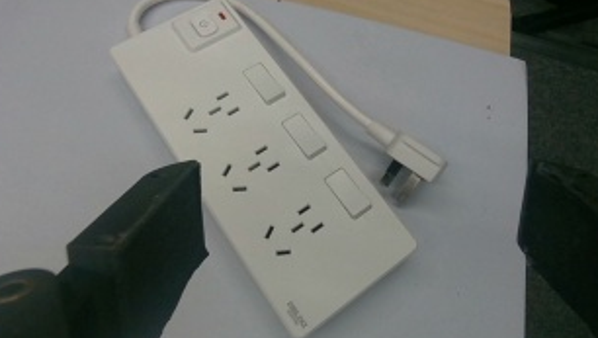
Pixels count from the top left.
> How far is the plug at [415, 163] from where the picture was taken, in centimetres? No need to be exact.
25 centimeters, roughly.
> I want to know how far the plug at [415, 163] is from the spot at [274, 45]. Use centimetres. No need to be exact.
Around 13 centimeters.
> How far away from the viewer does the spot at [493, 147] sit, in centimetres? No need to be exact.
About 29 centimeters from the camera.
